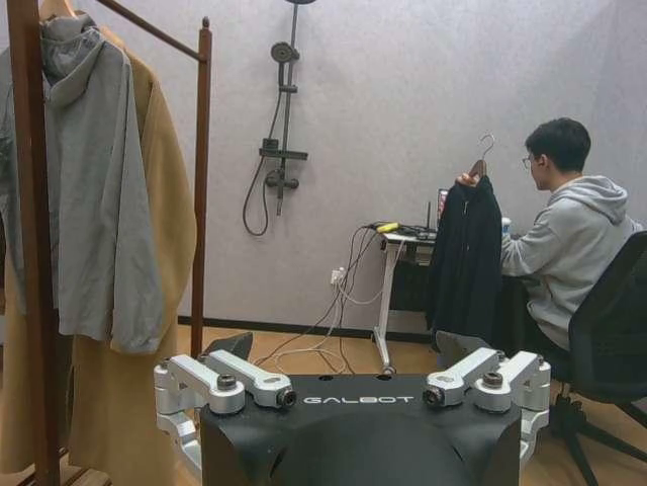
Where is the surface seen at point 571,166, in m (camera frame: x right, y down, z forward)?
(0.972, -0.297, 1.316)

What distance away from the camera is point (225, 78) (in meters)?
2.079

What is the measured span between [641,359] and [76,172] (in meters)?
1.864

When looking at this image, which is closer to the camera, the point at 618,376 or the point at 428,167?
the point at 618,376

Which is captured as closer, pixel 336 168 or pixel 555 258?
pixel 555 258

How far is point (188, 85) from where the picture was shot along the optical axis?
208.1 cm

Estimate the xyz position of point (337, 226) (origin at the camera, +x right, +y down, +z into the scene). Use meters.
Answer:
(0.147, -0.119, 2.236)

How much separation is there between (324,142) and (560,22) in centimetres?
155.9

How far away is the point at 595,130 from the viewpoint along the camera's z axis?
2121mm

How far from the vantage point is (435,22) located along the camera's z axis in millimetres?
2047

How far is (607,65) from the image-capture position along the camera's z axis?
2.102 m

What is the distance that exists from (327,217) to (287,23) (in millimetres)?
1150

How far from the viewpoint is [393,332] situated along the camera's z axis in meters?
2.345

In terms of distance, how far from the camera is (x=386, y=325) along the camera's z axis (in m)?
2.336

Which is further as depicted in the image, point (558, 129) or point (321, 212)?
point (321, 212)

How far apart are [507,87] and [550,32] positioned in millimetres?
386

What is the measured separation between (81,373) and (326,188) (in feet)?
5.333

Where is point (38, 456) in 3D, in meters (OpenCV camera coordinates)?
(-0.603, 0.462, 0.770)

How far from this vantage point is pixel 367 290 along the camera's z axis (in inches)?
90.46

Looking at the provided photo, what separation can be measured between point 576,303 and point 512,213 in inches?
43.46

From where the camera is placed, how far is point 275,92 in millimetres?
2097
